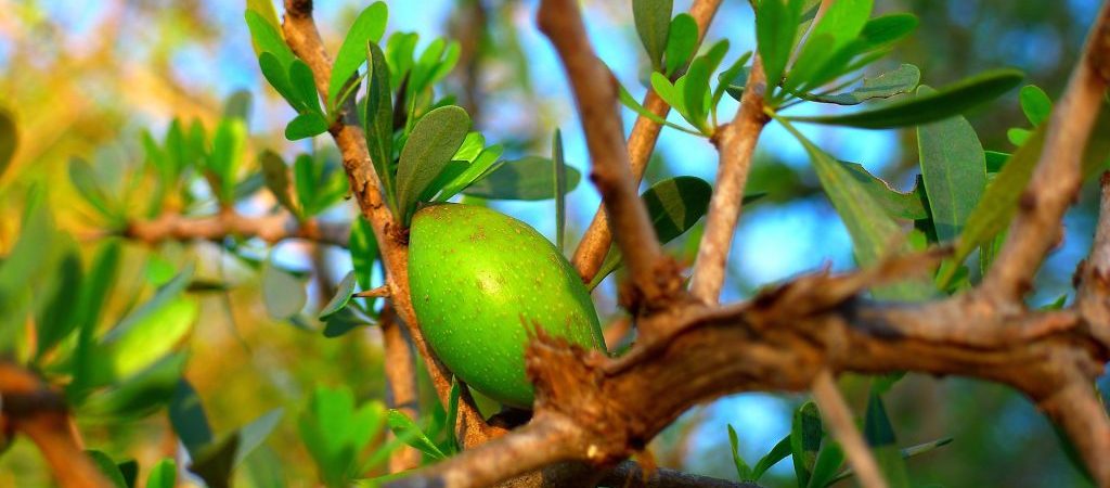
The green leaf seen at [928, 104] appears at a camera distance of 7.4 inches.
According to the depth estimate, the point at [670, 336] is 6.8 inches from the camera.
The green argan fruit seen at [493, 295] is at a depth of 8.5 inches.
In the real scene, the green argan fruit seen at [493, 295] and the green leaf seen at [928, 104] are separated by 2.7 inches, point to point.
